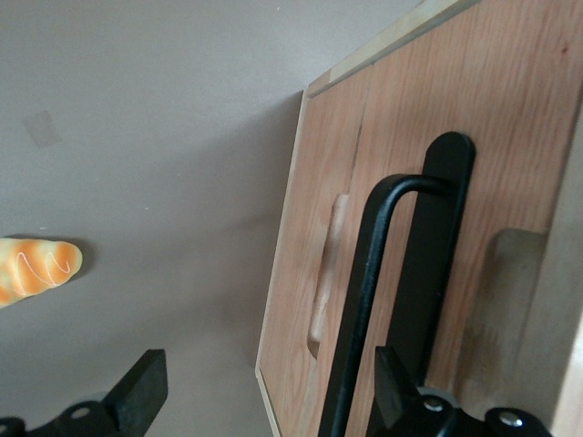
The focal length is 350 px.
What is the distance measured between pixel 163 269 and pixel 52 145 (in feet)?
0.515

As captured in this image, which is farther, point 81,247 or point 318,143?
point 81,247

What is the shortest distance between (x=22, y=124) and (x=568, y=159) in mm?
401

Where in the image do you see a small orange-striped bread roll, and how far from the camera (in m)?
(32, 268), 0.314 m

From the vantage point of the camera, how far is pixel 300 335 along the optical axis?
0.293m

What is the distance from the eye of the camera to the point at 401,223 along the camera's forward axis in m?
0.176

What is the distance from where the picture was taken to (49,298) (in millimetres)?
348

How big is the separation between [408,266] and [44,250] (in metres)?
0.322

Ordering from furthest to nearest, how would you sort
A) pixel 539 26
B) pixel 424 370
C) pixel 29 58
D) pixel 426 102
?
pixel 29 58 → pixel 426 102 → pixel 424 370 → pixel 539 26

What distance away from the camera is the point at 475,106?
0.474 ft

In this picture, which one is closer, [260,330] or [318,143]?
[318,143]

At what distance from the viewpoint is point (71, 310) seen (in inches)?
14.00

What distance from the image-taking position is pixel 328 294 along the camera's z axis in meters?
0.253

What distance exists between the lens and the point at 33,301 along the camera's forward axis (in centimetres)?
34.5

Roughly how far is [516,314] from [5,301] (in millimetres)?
390

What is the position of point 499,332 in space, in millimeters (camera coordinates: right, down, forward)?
(70, 37, 120)

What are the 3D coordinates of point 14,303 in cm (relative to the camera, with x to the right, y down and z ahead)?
(-27.2, 7.8, 34.1)

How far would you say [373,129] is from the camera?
0.731 feet
